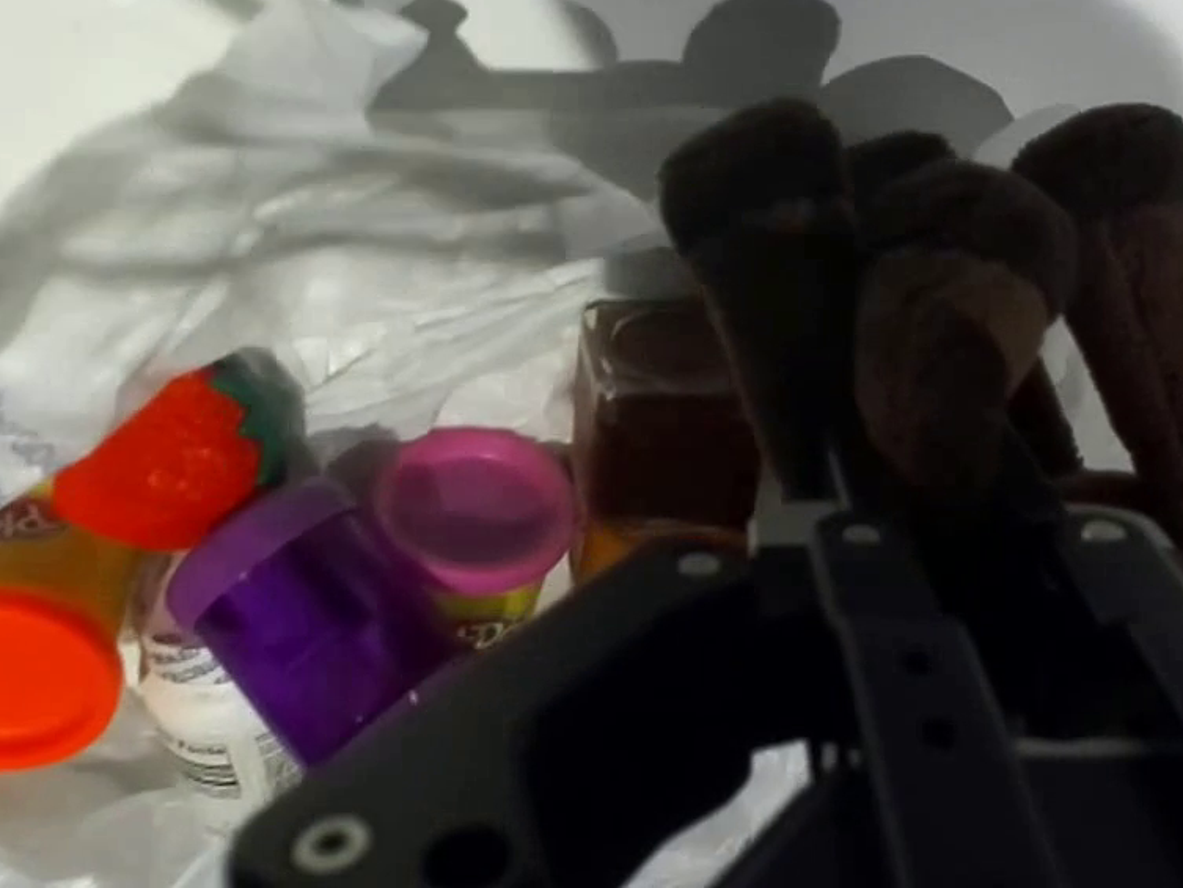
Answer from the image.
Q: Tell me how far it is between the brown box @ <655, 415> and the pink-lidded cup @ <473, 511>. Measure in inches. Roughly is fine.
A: roughly 2 inches
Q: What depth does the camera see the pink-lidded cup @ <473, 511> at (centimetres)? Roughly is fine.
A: roughly 29 centimetres
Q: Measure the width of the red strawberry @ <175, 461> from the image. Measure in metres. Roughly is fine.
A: roughly 0.03 metres
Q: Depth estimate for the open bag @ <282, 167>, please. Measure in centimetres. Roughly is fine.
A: roughly 23 centimetres
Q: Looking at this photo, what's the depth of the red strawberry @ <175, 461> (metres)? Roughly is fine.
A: roughly 0.26 metres
